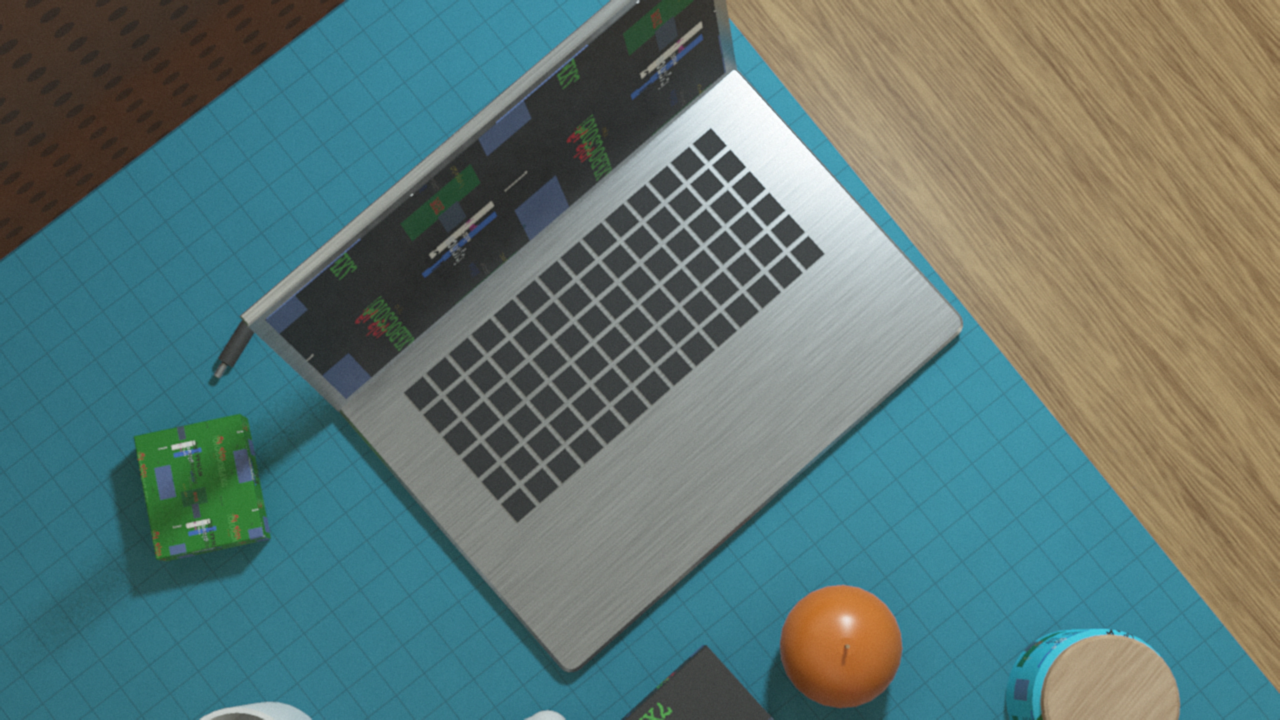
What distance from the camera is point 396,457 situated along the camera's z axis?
138.3cm

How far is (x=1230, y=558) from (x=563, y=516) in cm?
100.7

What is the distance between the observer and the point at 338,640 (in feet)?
4.527

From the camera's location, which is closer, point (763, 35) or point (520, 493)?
point (520, 493)

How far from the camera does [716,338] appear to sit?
1.392 m

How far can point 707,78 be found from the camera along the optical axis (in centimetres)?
139.1

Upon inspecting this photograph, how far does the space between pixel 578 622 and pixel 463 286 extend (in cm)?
22.5

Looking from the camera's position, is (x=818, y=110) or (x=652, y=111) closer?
(x=652, y=111)

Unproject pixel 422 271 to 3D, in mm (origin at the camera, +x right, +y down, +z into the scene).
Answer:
(-131, -53, 1302)

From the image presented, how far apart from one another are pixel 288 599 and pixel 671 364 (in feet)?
0.942

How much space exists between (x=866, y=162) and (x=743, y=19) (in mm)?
194

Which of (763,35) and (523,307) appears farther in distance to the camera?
(763,35)

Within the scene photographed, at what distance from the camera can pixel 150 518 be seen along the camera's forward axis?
1358 mm

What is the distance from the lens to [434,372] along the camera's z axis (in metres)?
1.389

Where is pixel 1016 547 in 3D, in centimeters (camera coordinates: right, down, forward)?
(24.1, 12.0, 138.8)

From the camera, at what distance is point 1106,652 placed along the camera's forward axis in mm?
1263

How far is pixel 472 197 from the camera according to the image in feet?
4.161

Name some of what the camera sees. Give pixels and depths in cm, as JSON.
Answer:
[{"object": "box", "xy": [202, 487], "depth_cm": 136.1}, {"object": "laptop", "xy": [607, 320], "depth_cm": 139.3}]
